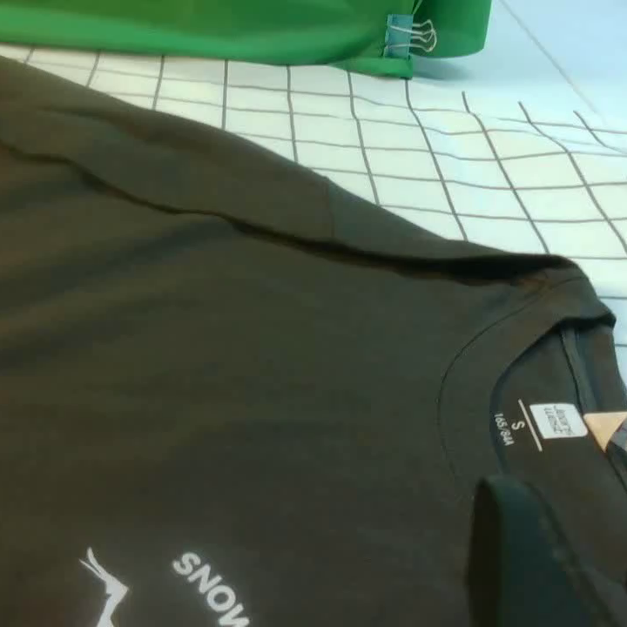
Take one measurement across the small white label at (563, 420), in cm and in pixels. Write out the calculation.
True span ≈ 2.1 cm
Edge pixels: (536, 422), (582, 419)
Span in the image = √((582 - 536)² + (422 - 419)²) = 46 px
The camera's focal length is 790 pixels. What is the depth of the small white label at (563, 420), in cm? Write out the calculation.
Distance = focal length · true span / span in the image = 790 · 2.1 / 46 = 36.1 cm
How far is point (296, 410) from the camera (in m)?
0.32
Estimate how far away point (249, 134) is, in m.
0.52
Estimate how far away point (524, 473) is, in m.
0.31
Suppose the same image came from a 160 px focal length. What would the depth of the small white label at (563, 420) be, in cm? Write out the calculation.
Distance = focal length · true span / span in the image = 160 · 2.1 / 46 = 7.3 cm
